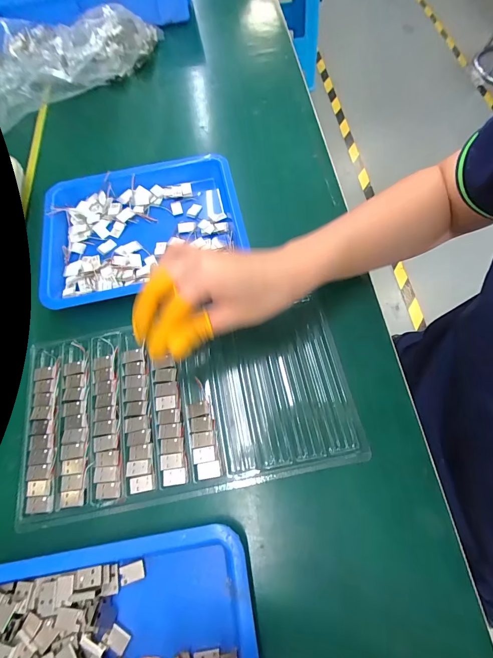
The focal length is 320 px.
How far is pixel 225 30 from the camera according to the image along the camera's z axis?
538mm

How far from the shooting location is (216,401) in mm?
288

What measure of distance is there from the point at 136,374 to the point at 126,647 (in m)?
0.20

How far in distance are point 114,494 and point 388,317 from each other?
3.574ft

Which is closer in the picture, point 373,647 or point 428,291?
point 373,647

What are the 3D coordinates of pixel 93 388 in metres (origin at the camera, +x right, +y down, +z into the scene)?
(-0.143, 0.056, 0.295)

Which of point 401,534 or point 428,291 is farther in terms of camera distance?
point 428,291

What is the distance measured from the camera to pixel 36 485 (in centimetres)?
26.2

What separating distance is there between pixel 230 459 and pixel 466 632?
0.20 metres

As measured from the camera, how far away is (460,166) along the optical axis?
0.895 feet

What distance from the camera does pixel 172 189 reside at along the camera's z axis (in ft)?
1.27

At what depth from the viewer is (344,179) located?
53.86 inches

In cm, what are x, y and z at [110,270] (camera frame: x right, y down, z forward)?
(-14.4, -6.2, 33.5)

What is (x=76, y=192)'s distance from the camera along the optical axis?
1.247ft

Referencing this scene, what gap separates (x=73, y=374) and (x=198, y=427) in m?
0.13

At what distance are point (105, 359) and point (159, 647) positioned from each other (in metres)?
0.22

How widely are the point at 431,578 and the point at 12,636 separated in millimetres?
298

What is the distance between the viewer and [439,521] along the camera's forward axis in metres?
0.24

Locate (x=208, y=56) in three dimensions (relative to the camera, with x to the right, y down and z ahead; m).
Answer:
(-0.064, -0.453, 0.525)

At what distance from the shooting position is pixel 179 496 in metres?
0.26

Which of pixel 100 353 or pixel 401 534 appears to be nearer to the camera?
pixel 401 534

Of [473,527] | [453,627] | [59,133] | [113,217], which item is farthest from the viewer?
[59,133]

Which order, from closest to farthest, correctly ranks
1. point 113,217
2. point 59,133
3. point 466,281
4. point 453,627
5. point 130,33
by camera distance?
point 453,627, point 113,217, point 130,33, point 59,133, point 466,281
